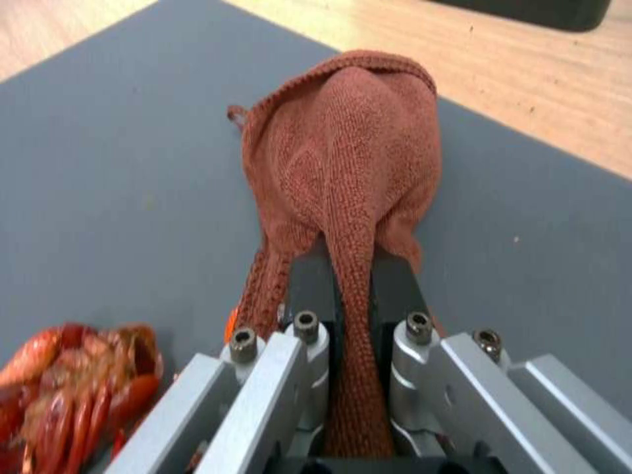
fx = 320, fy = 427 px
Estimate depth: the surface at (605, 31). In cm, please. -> 24.8 centimeters
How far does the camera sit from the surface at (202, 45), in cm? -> 30.2 centimeters
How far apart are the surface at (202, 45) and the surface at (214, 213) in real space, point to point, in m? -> 0.179 meters
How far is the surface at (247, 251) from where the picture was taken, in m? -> 0.169 meters
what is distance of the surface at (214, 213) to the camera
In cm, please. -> 18.6 centimeters
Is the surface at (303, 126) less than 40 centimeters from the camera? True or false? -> True
